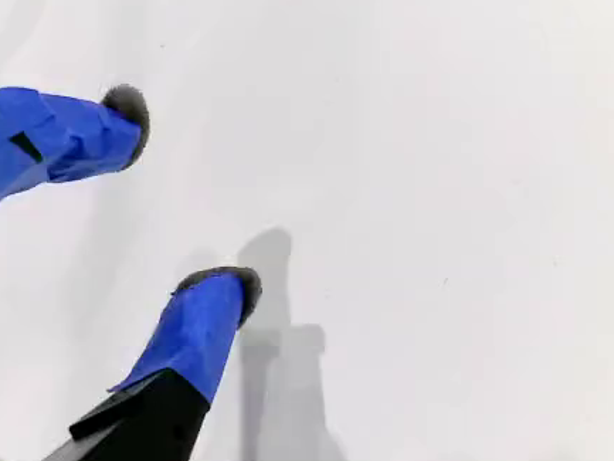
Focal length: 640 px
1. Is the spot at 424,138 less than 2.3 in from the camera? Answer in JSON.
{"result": false}
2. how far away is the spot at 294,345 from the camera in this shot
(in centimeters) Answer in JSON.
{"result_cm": 15.7}
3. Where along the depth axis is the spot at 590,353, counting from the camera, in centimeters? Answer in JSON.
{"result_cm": 11.1}
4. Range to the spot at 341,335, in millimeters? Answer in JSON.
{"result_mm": 148}
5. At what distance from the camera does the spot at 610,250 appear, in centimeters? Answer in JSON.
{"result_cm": 11.1}
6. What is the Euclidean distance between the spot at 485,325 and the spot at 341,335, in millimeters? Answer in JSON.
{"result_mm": 36}
